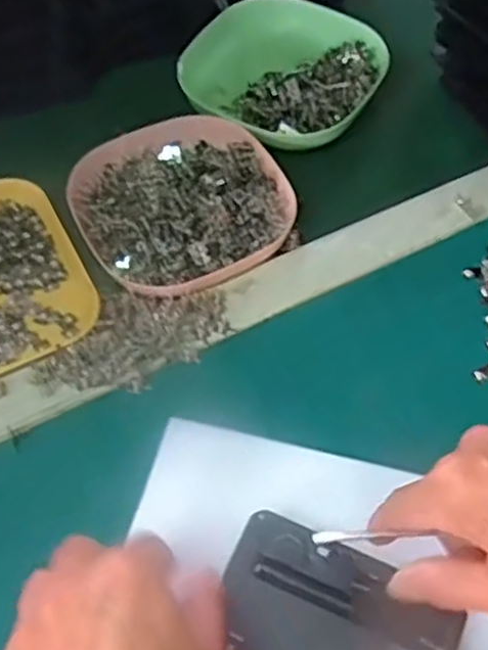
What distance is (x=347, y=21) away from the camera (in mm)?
583

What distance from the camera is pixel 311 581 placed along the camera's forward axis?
1.151 ft

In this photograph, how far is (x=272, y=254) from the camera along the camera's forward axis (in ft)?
1.591

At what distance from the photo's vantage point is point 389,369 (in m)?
0.443

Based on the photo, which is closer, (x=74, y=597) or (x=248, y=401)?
(x=74, y=597)

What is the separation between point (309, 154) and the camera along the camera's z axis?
535 millimetres

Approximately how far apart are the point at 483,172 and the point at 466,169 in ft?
0.041

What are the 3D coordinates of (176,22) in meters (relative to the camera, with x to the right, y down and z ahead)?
(-0.051, -0.232, 0.576)

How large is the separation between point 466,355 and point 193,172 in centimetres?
21.4

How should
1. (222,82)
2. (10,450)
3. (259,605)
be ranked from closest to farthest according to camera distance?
(259,605)
(10,450)
(222,82)

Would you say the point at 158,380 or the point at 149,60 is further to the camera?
the point at 149,60

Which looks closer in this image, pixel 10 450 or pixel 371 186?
pixel 10 450

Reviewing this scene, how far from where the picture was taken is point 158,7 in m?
0.561

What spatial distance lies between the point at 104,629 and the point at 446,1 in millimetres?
458

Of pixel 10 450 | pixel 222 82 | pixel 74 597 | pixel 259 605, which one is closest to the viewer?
pixel 74 597

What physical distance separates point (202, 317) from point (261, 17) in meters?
0.275

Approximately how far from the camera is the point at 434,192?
51.9 cm

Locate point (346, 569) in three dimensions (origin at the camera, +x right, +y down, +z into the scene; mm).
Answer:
(49, 118, 353)

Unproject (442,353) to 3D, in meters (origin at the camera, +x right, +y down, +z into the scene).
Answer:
(0.122, 0.017, 0.447)

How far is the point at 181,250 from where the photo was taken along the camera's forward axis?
470 mm

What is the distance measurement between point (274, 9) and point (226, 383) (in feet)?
1.063

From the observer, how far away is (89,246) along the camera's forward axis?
47.6 cm
